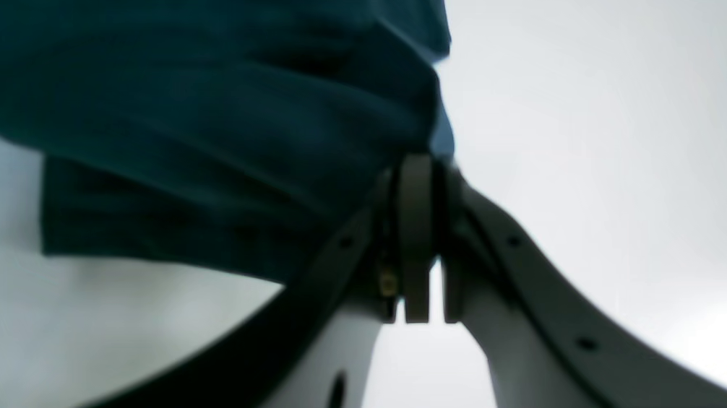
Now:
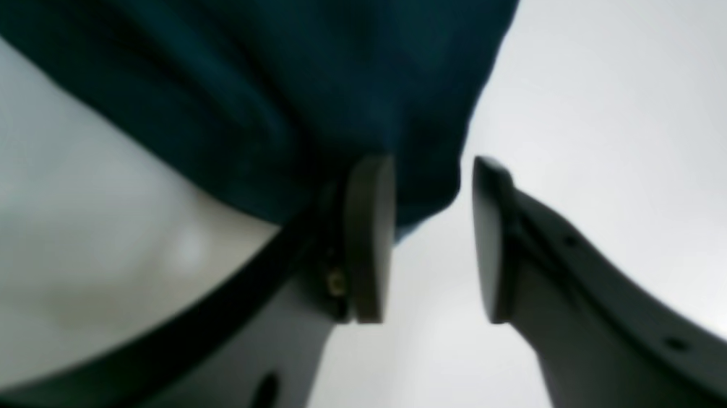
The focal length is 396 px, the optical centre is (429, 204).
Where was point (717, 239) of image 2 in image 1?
hidden
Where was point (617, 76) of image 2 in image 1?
hidden
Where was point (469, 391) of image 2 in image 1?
out of view
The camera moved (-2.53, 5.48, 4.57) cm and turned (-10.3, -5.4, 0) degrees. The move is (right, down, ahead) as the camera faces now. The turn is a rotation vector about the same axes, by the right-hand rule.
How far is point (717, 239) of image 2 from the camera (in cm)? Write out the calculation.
Match in image 1: hidden, so can't triangulate
Depth ≈ 24.2 cm
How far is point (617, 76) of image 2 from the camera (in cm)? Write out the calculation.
Match in image 1: hidden, so can't triangulate
Depth ≈ 20.1 cm
